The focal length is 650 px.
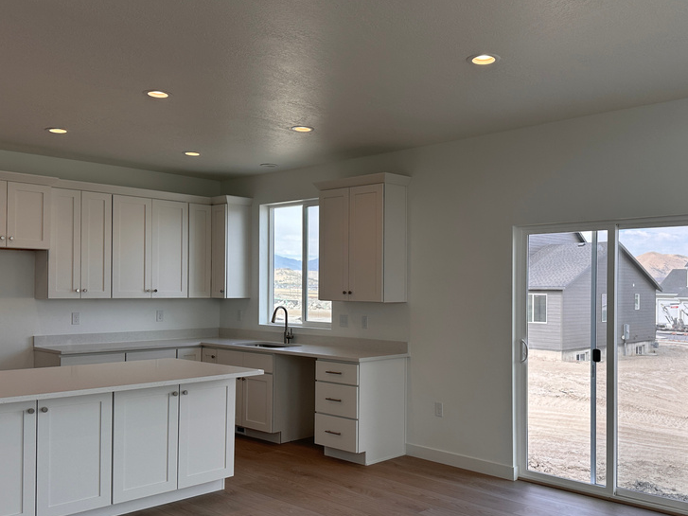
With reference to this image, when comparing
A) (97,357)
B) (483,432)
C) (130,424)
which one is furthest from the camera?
(97,357)

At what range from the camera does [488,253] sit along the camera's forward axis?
4846 mm

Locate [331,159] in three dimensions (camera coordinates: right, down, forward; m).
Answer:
(-0.11, -0.90, 5.98)

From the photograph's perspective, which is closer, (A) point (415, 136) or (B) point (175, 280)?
(A) point (415, 136)

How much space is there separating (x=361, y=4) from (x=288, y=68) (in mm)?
892

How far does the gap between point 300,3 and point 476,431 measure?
3.42 meters

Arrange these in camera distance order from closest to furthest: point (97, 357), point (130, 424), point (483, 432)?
1. point (130, 424)
2. point (483, 432)
3. point (97, 357)

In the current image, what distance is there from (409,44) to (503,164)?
1.92 m

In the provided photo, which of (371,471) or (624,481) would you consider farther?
(371,471)

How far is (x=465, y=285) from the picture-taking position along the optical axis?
16.4 ft

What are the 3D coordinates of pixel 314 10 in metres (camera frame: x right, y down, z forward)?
(-0.12, -1.03, 2.76)

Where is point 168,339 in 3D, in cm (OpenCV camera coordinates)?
(-181, 85, 684)

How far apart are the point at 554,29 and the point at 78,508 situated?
3482 mm

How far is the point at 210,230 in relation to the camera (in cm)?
694

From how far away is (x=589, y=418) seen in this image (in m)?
4.26

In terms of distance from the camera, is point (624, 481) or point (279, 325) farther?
point (279, 325)

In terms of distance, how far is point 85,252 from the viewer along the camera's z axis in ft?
19.8

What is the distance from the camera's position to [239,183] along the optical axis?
720 centimetres

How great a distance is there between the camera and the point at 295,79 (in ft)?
12.0

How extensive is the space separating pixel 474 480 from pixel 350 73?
9.77 ft

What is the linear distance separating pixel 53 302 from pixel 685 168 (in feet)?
17.6

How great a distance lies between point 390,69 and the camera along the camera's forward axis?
3458mm

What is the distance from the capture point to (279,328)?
662 centimetres
